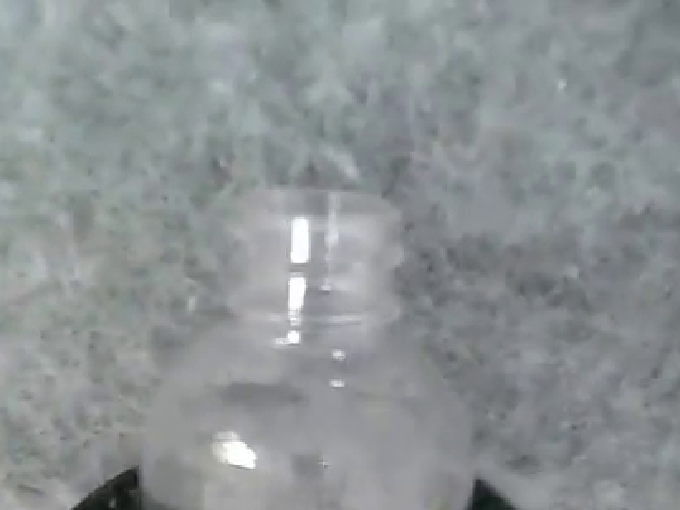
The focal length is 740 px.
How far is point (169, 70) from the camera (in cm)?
9.9
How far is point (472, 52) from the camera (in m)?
0.10
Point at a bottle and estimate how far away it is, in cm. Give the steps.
Pixel: (308, 454)
Opposite edges: (141, 473), (472, 481)
Size in the image = sqrt((472 - 141)^2 + (481 - 473)^2) = 331 px
Actual size ≈ 5.0 cm
Depth = focal length * actual size / size in the image = 740 * 5.0 / 331 = 11.2 cm
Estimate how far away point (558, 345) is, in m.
0.11
